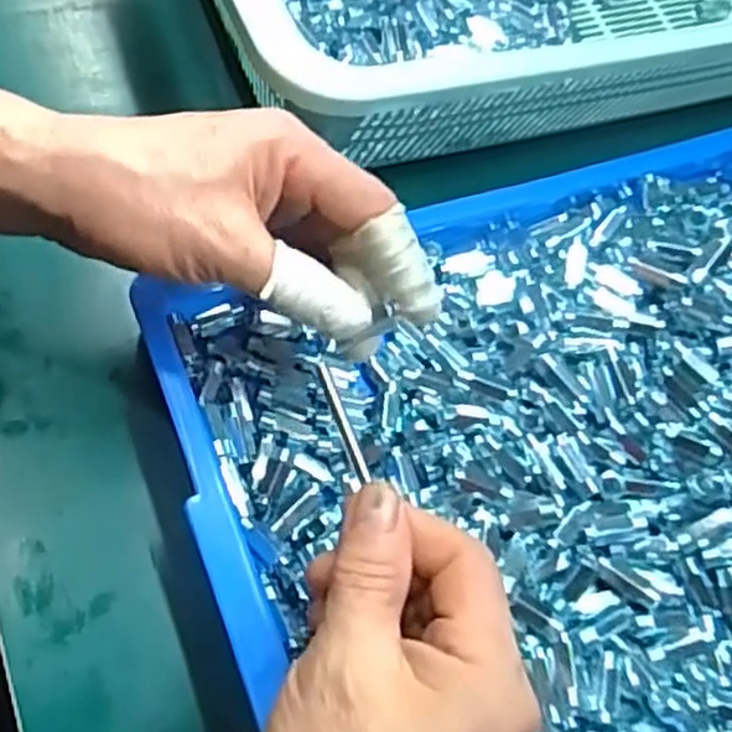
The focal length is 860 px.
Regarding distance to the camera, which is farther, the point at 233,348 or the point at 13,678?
the point at 233,348

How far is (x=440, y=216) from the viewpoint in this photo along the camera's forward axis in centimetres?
42.6

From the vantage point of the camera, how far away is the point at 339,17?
461 mm

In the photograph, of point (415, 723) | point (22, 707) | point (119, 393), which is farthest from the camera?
point (119, 393)

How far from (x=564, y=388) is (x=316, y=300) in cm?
14.9

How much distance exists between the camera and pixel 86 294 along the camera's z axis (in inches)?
15.88

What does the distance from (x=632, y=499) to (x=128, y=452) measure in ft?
0.752

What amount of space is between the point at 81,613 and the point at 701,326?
1.013ft

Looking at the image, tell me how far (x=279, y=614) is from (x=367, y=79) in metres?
0.221

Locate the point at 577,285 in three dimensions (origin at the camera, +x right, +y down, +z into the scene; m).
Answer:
(0.100, -0.042, 0.441)

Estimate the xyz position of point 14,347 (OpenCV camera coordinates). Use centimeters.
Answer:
(-16.6, -0.9, 38.4)

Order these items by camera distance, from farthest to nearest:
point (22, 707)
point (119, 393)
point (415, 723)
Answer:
point (119, 393), point (22, 707), point (415, 723)

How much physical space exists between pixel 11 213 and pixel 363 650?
7.44 inches

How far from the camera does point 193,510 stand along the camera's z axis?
1.106 ft

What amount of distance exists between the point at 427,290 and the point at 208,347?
0.126 metres

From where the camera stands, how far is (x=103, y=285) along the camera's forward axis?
1.334ft

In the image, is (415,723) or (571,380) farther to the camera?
(571,380)

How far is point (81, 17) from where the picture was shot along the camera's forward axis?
466 millimetres

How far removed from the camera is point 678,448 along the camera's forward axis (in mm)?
414

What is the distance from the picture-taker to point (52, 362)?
15.27 inches

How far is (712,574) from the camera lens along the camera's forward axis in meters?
0.408

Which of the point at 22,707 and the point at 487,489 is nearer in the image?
the point at 22,707

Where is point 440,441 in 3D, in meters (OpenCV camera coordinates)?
(0.030, 0.032, 0.402)
